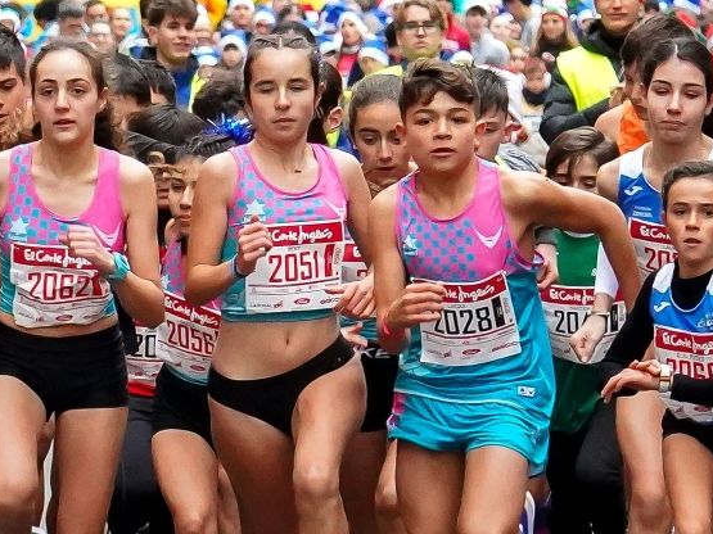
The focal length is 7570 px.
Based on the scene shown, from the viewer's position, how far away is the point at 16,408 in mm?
18123

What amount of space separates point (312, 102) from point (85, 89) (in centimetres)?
58

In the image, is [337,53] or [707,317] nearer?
[707,317]

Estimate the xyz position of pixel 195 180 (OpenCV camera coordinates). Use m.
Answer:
(-0.40, -0.21, 18.69)

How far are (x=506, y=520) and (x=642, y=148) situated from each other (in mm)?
3854

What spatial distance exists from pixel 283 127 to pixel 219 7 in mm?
39781

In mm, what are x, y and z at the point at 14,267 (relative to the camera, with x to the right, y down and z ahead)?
(-827, 1, 18316)

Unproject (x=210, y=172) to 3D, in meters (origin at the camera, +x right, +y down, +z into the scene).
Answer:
(-0.36, -0.23, 18.42)

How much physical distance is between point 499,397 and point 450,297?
0.30 metres

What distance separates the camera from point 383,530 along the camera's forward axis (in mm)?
20593

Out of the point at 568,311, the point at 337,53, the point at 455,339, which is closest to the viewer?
the point at 455,339

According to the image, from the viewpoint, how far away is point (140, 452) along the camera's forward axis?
20737mm

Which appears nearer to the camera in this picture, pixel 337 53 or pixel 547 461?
pixel 547 461

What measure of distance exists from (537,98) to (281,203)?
78.7 ft

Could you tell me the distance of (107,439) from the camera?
59.4 feet

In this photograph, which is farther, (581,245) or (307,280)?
(581,245)

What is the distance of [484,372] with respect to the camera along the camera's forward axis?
18135mm

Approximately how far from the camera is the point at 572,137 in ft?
73.5

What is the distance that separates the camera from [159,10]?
2979cm

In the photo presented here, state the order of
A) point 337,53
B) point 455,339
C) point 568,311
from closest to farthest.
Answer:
1. point 455,339
2. point 568,311
3. point 337,53

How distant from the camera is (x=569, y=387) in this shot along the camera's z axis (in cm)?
2208

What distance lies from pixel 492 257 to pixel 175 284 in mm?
1953

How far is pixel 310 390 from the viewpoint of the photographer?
1828 cm
